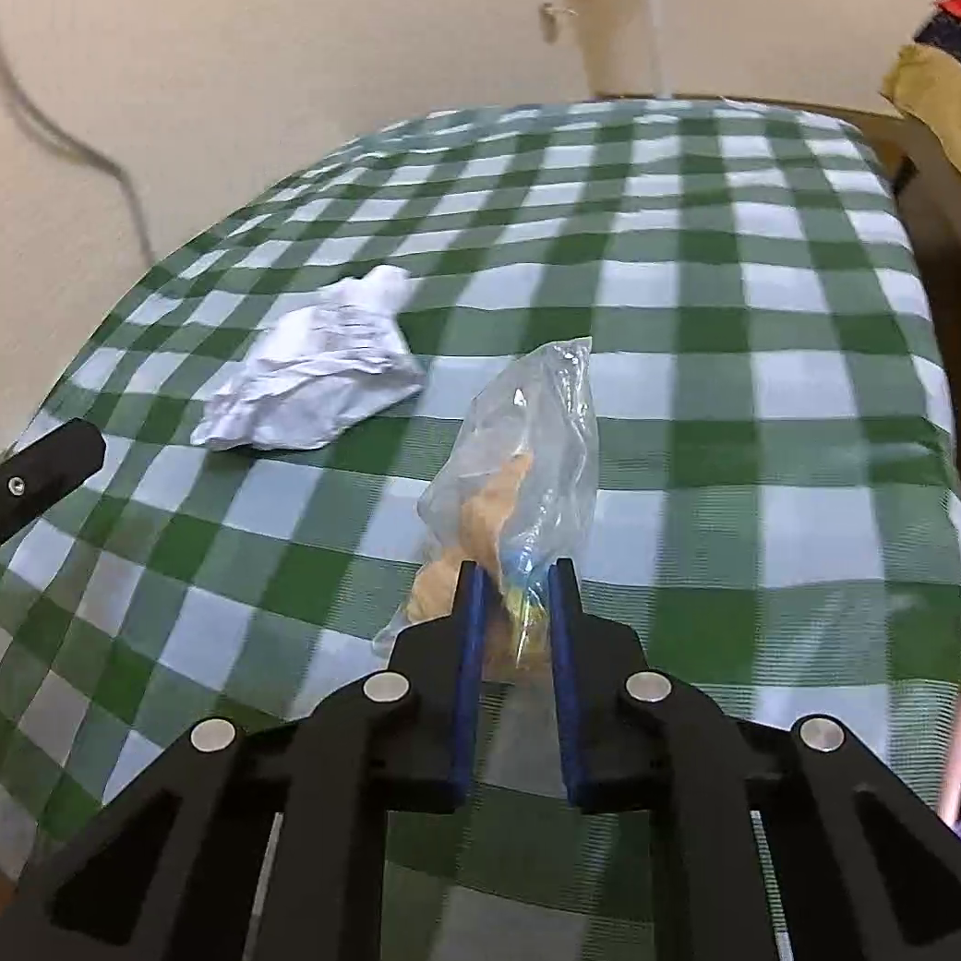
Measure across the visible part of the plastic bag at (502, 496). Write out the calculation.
True size ≈ 3.8 cm
Edge pixels: (436, 476), (590, 523)
Apparent size = √((590 − 436)² + (523 − 476)²) = 161 px
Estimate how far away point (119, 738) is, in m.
0.138
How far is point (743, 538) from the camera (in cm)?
14.1
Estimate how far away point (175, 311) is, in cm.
30.6
